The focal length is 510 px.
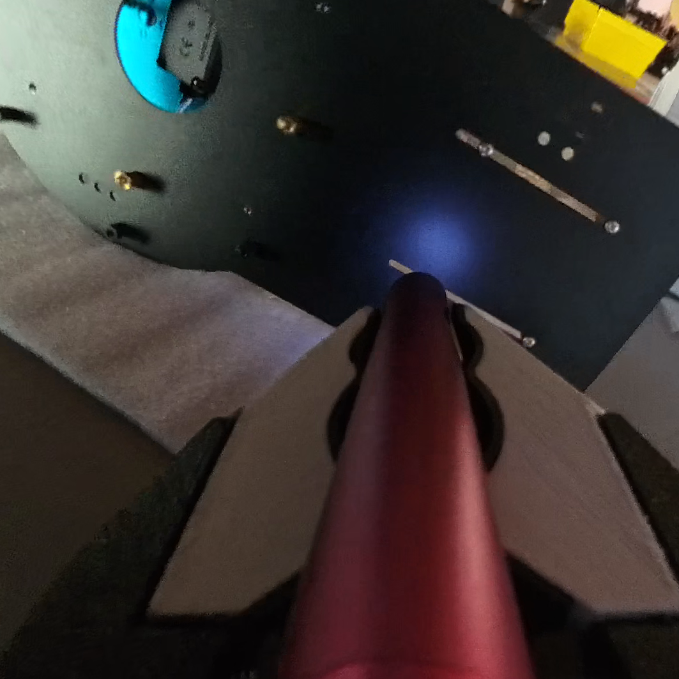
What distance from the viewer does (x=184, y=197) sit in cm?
22.4

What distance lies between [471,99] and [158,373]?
145 millimetres

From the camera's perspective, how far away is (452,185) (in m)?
0.190

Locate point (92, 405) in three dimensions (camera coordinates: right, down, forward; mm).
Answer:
(-76, 22, 180)

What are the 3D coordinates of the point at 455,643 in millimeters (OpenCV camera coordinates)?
(11, 28, 44)

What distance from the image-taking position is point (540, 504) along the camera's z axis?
71mm

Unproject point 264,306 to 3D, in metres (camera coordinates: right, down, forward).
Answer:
(-0.029, -0.013, 0.233)

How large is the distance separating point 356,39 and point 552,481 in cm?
16.6

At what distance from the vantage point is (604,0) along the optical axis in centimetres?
224.1

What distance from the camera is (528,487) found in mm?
75

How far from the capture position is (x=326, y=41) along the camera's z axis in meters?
0.185

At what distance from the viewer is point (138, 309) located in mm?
213

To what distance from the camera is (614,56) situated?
4.414ft

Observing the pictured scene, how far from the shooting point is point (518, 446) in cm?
8.3
